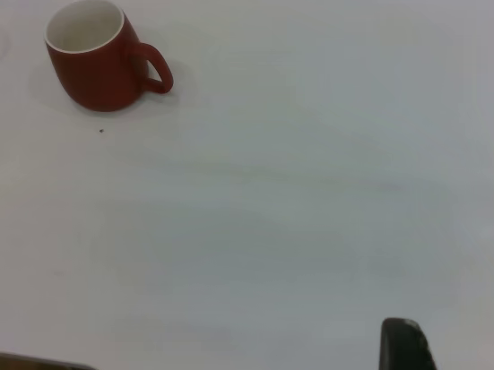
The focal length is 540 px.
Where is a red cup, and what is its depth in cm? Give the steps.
Location: (94, 59)
Edge pixels: (55, 73), (138, 40)
Size in pixels = √((138 − 55)² + (73 − 40)²) = 89 px
True size ≈ 9.3 cm
Distance from the camera = focal length × true size / size in pixels = 540 × 9.3 / 89 = 56.4 cm
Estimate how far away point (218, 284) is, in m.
0.502
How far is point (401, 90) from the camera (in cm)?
60.7
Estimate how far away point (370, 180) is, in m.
0.551
